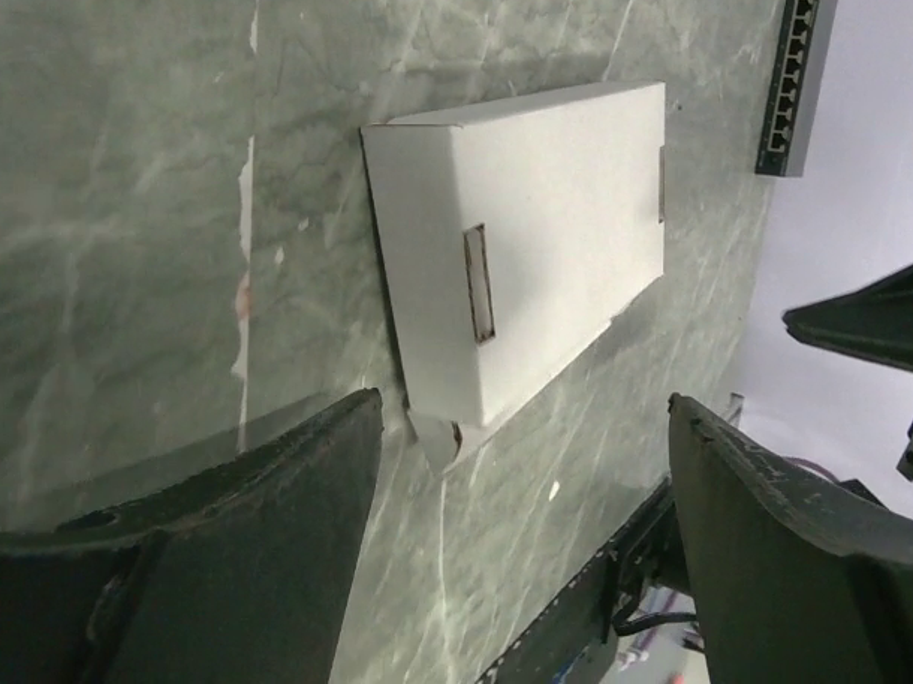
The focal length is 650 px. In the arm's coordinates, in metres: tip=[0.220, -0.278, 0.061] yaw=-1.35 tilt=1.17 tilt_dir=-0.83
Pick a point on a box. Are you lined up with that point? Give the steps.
Box: at (518, 178)
Going straight down, the gripper lands at: (356, 359)
Error right in the picture: about 0.033 m
Error up in the picture: about 0.045 m
Picture right, in the arm's axes = (cos(yaw), sin(yaw)) = (cos(-1.35), sin(-1.35)) = (0.219, -0.976)
Picture up, in the arm's axes = (-sin(yaw), cos(yaw)) = (0.976, 0.219)
Move = error right * picture right + error up * picture up = 0.033 * (0.219, -0.976) + 0.045 * (0.976, 0.219) = (0.051, -0.022) m
New position = tip + move = (0.220, -0.278) + (0.051, -0.022) = (0.271, -0.300) m
Distance to move = sqrt(0.051^2 + (-0.022)^2) = 0.056 m
Lined up (within 0.02 m)? 0.056 >= 0.02, so no
